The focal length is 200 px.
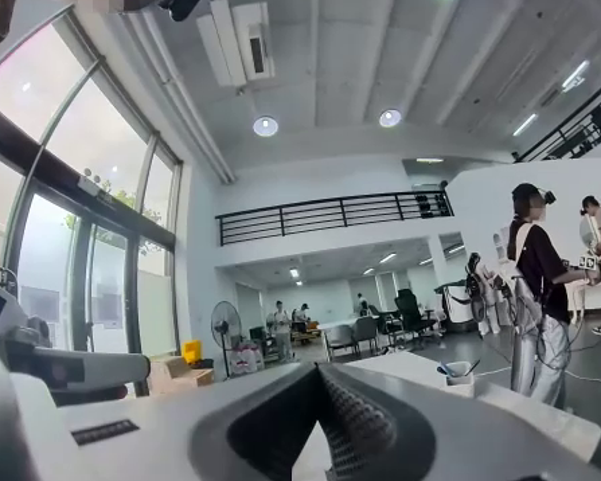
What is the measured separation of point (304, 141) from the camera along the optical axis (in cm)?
552.9

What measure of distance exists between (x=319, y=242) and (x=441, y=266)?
3000mm

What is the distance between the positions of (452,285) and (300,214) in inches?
148.46

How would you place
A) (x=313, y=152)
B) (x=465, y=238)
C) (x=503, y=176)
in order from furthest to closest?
(x=313, y=152) > (x=465, y=238) > (x=503, y=176)

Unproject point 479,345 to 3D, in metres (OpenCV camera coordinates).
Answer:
(2.720, 1.574, 2.142)

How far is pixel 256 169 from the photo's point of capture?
5.431 m

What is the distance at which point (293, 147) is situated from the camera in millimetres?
5504

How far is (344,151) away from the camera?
5.397 meters

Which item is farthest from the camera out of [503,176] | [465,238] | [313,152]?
[313,152]

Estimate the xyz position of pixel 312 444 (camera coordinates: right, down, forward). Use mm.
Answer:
(18, 574, 410)

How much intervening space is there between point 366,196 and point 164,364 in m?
5.156

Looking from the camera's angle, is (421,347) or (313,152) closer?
(421,347)

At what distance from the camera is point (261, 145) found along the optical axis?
5573 mm

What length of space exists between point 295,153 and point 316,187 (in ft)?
3.929

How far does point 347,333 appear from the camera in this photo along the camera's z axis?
10.310ft

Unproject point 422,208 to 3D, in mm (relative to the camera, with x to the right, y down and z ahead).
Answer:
(3309, -931, 4952)

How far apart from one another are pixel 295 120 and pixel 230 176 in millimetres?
2277

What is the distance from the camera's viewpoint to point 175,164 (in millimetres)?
4004

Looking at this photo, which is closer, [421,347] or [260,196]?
[421,347]

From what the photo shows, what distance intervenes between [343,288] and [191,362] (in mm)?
5250

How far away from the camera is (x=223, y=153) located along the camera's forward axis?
557.8 cm

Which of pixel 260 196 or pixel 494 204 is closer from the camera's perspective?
pixel 494 204

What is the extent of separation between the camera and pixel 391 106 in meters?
4.873
